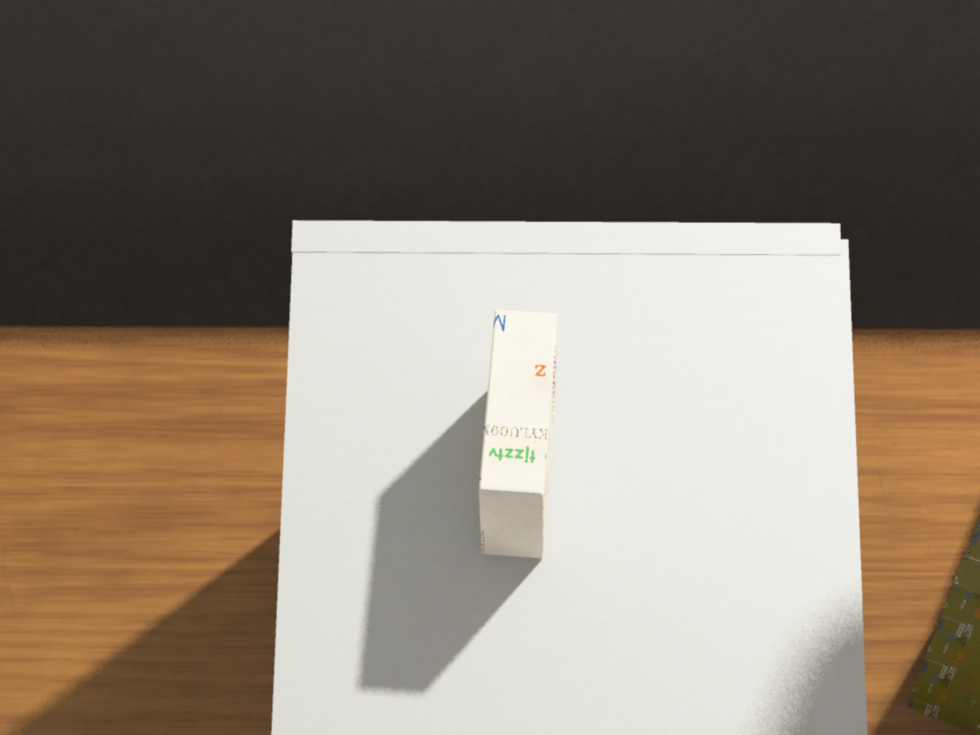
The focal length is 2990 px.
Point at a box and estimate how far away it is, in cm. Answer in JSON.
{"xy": [518, 434], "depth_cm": 125.1}
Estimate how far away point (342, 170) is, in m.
1.801
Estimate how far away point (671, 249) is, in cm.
137.0
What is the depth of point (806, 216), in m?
1.851
